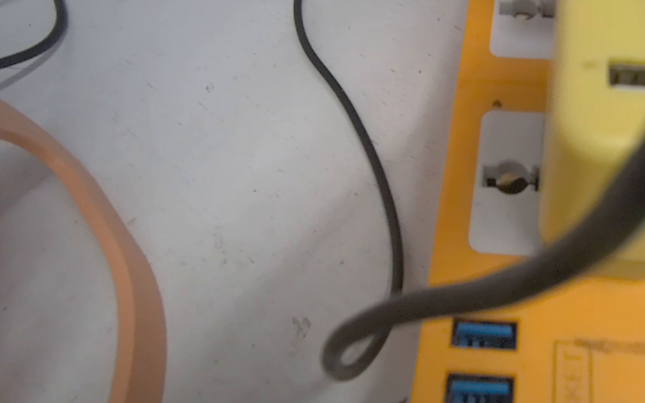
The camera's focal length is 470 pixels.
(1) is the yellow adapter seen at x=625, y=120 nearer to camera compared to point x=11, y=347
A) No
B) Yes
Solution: B) Yes
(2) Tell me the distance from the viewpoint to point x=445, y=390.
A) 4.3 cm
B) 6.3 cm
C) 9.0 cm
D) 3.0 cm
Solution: C) 9.0 cm
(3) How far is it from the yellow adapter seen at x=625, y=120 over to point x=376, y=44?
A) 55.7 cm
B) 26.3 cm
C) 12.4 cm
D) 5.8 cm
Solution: C) 12.4 cm
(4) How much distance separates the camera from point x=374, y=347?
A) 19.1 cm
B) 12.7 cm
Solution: B) 12.7 cm
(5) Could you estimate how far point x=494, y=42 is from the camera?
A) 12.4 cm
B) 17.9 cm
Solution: A) 12.4 cm
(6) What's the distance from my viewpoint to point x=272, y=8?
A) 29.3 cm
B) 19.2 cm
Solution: B) 19.2 cm
